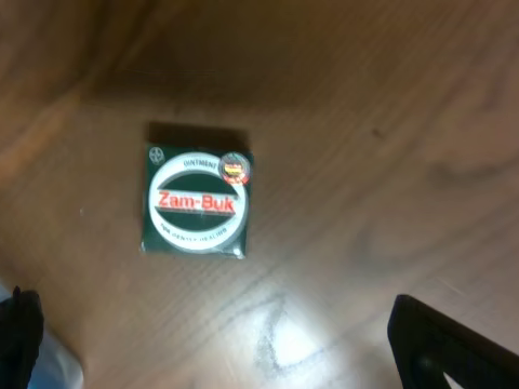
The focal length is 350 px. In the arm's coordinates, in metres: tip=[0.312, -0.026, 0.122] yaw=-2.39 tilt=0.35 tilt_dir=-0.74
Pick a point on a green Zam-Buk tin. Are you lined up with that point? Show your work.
Green Zam-Buk tin: pixel (198, 177)
Going straight down, the gripper lands at: (221, 238)
Gap right in the image ≈ -0.013 m
Gap up in the image ≈ 0.035 m
Image right, in the arm's axes = (cos(yaw), sin(yaw)) = (cos(-2.39), sin(-2.39)) = (-0.731, -0.683)
Image up, in the arm's axes = (-sin(yaw), cos(yaw)) = (0.683, -0.731)
Move = gap right · image right + gap up · image up = -0.013 · (-0.731, -0.683) + 0.035 · (0.683, -0.731) = (0.033, -0.017) m
New position = tip + move = (0.312, -0.026) + (0.033, -0.017) = (0.345, -0.043) m
Length of the move = √(0.033² + (-0.017)²) = 0.037 m
Lined up (within 0.02 m)? 0.037 ≥ 0.02, so no
